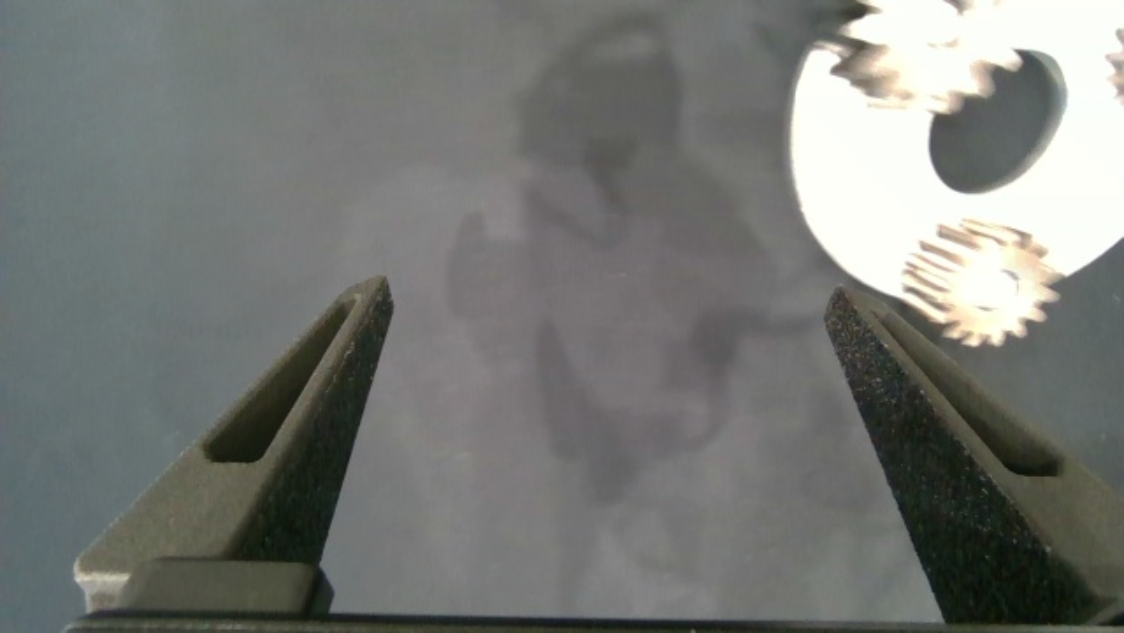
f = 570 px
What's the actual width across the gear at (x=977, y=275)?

roughly 0.044 m

